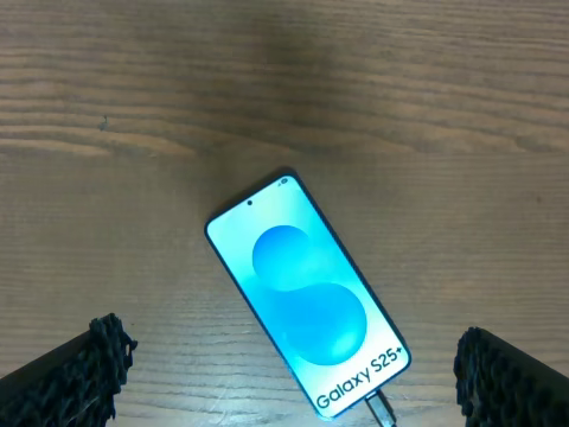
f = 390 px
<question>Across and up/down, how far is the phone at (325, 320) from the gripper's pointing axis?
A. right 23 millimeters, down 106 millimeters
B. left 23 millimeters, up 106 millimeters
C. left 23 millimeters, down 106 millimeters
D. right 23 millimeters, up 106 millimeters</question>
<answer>A</answer>
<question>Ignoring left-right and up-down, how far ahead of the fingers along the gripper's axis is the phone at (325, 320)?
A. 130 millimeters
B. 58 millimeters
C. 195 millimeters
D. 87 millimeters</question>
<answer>A</answer>
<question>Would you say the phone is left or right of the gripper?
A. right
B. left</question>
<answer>A</answer>
